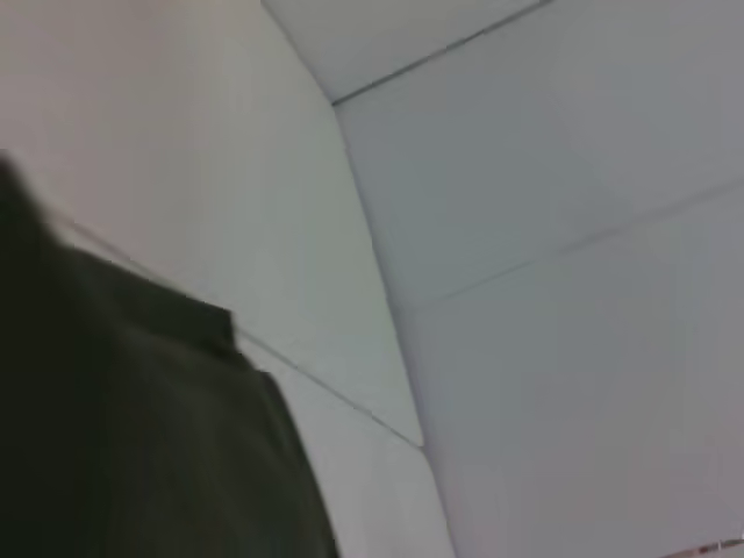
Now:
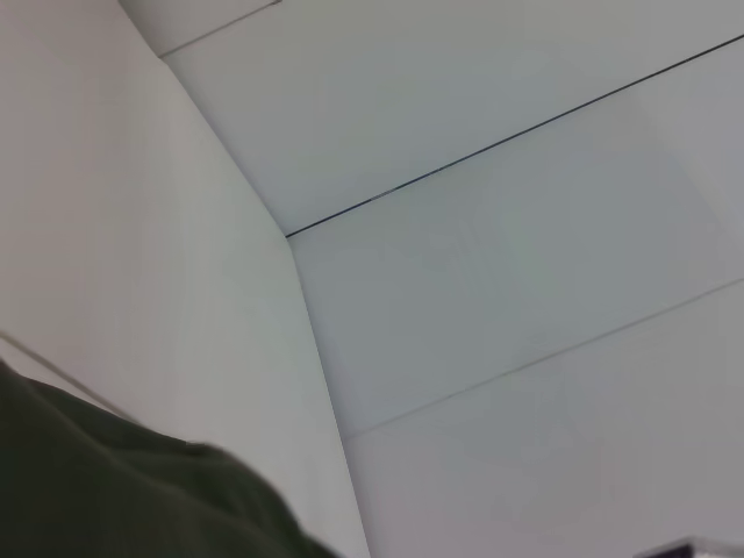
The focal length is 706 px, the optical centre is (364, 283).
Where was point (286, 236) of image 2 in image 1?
[332, 104]
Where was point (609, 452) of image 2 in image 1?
[671, 325]
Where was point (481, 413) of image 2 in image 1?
[536, 286]
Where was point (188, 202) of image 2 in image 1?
[225, 64]
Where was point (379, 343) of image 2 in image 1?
[430, 216]
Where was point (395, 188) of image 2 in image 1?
[448, 48]
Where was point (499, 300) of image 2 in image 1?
[559, 168]
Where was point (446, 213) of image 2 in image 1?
[504, 74]
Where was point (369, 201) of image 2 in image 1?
[419, 63]
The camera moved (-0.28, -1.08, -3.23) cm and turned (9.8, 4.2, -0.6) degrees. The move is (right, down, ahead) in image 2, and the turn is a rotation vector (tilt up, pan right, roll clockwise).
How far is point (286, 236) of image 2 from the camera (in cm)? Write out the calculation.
Match in image 1: (332, 104)
Lens distortion: small
Corrected for the turn = (332, 104) rotated by (-9.8, -4.2, 0.6) degrees = (283, 227)
Disparity in y = 227 - 236 = -9 px, too small to triangulate
Depth ≈ 119.9 cm
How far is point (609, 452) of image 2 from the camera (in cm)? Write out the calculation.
Match in image 1: (671, 325)
Lens distortion: small
Corrected for the turn = (671, 325) rotated by (-9.8, -4.2, 0.6) degrees = (617, 449)
Disparity in x = 617 - 609 = 8 px, too small to triangulate
Depth ≈ 86.8 cm
